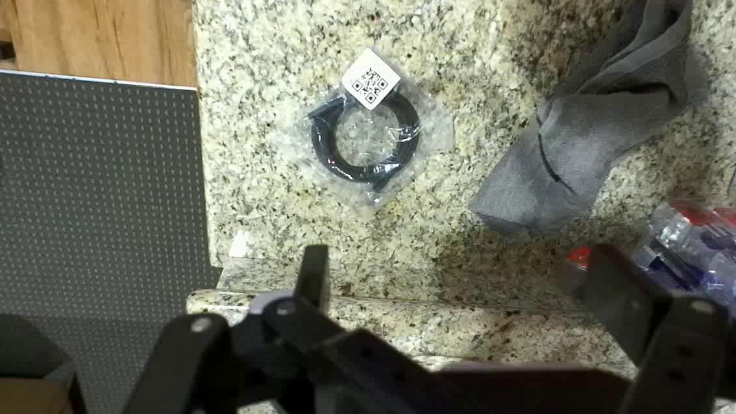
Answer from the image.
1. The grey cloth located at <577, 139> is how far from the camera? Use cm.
Looking through the camera, the grey cloth located at <577, 139> is about 53.3 centimetres away.
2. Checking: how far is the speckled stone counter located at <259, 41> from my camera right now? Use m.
The camera is separated from the speckled stone counter located at <259, 41> by 0.547 metres.
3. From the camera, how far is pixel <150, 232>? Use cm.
Looking through the camera, pixel <150, 232> is about 165.8 centimetres away.
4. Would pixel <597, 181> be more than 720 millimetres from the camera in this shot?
no
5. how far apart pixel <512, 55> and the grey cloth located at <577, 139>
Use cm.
A string stretched from pixel <512, 55> to the grey cloth located at <577, 139> would measure 12.5 centimetres.
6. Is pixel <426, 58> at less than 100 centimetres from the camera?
yes
